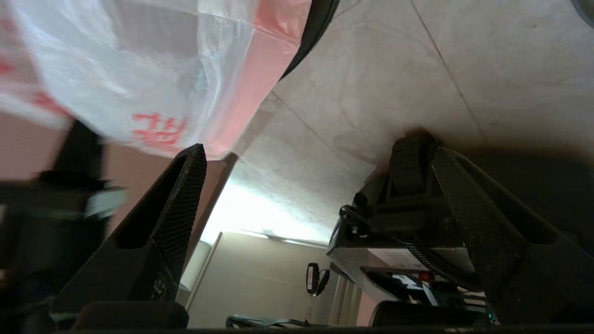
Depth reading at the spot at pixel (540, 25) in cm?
roughly 33.8 cm
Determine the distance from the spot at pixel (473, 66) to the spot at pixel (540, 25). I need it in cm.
roughly 8.0 cm
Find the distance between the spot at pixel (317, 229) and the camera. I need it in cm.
roughly 117.5 cm
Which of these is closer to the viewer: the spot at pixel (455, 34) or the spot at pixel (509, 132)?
the spot at pixel (455, 34)
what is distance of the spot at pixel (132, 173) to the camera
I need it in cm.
roughly 69.8 cm
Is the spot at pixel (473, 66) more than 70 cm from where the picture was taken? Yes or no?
no
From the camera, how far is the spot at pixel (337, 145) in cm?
roughly 63.9 cm
